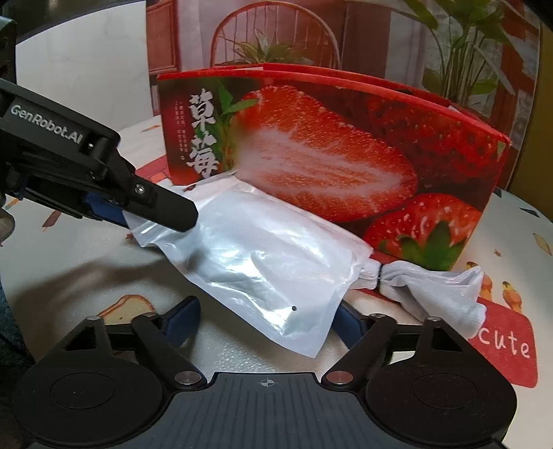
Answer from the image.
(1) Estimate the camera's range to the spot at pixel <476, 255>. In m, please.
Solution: 0.202 meters.
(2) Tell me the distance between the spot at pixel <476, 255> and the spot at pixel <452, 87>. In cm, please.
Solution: 45.7 centimeters.
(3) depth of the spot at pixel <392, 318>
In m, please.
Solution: 0.087 meters.
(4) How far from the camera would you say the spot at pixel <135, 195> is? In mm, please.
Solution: 110 millimeters.
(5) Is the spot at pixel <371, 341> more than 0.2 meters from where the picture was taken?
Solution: No.
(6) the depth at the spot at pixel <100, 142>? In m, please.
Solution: 0.080 meters.
